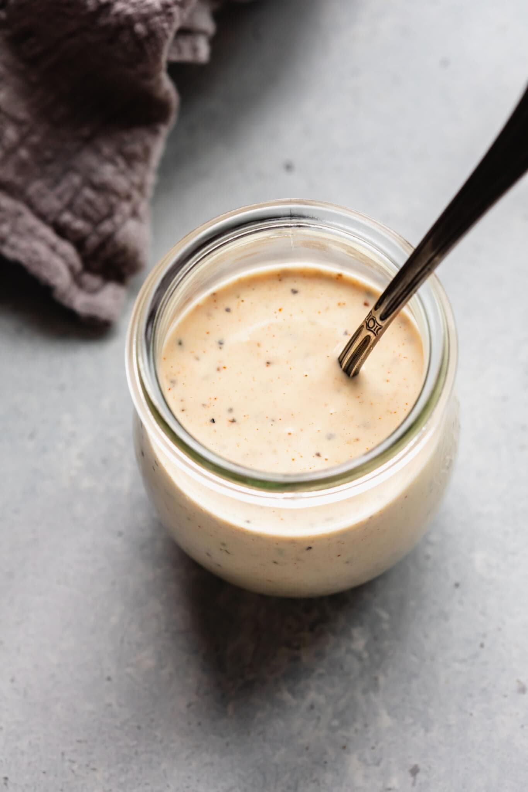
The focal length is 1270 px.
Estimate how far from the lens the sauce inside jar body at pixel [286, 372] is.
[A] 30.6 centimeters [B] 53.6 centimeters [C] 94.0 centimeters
[A]
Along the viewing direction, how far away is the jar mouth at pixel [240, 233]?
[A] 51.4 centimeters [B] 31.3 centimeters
[B]
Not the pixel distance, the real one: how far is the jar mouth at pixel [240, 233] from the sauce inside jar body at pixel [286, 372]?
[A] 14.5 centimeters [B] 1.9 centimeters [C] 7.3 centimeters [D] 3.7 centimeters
[D]
